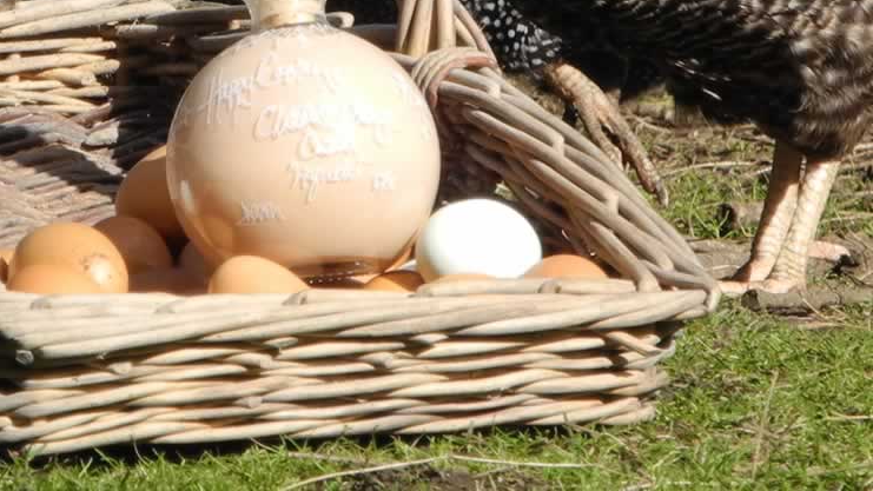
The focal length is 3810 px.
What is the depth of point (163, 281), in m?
4.93
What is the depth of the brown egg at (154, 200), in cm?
525.0
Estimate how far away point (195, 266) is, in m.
5.03
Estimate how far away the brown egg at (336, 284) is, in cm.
482.4
